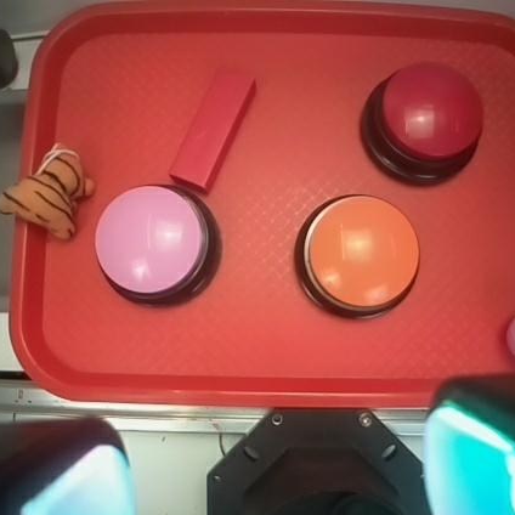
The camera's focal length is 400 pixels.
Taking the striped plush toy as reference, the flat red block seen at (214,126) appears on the right side in the photo.
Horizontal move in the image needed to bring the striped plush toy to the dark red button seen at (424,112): right.
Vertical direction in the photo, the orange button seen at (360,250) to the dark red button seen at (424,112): up.
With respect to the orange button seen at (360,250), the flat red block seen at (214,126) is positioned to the left in the frame.
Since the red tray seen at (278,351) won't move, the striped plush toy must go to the right in the image to meet it.
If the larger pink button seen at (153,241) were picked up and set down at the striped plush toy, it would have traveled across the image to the left.
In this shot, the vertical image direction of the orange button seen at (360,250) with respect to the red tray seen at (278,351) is up.
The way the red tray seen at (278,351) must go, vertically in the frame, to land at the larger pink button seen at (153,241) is up.
